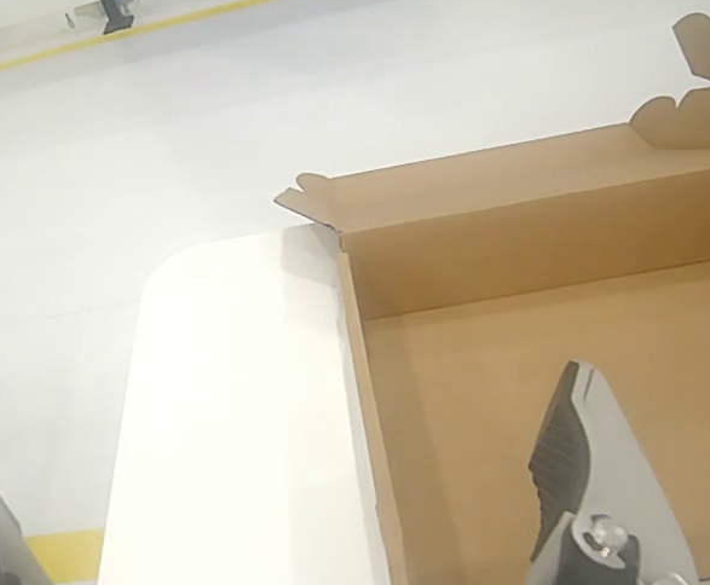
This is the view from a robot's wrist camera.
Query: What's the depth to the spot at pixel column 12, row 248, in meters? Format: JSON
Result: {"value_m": 1.795}
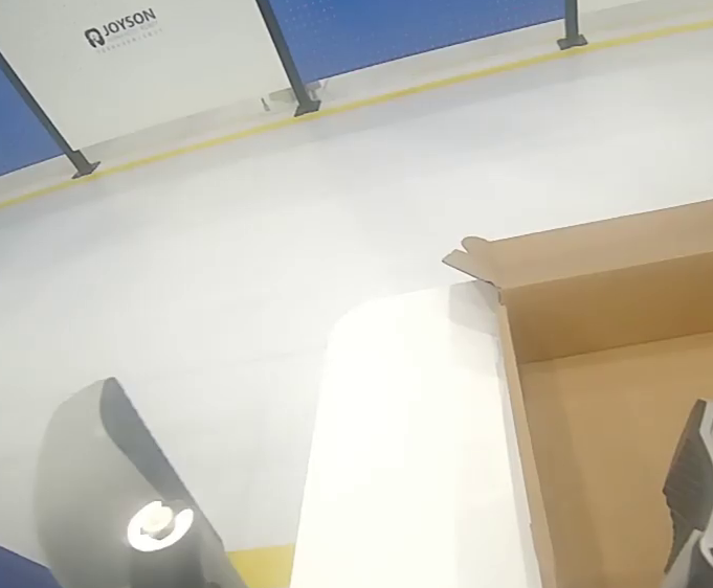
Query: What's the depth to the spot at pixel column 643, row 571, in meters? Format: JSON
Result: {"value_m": 0.243}
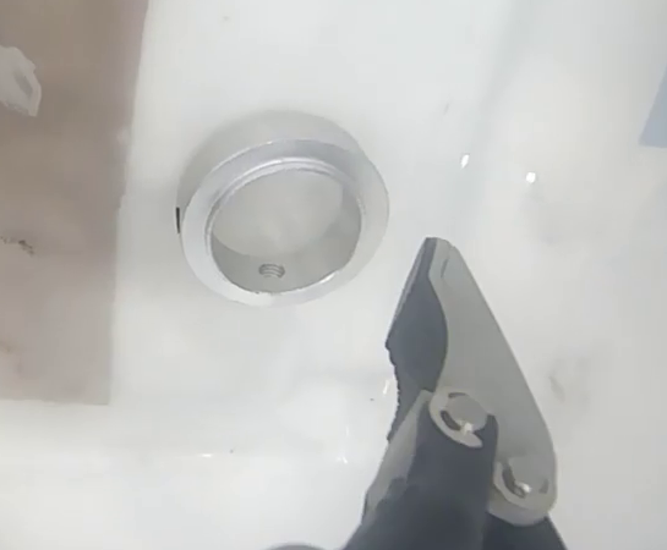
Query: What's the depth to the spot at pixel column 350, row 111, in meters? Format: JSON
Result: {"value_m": 0.143}
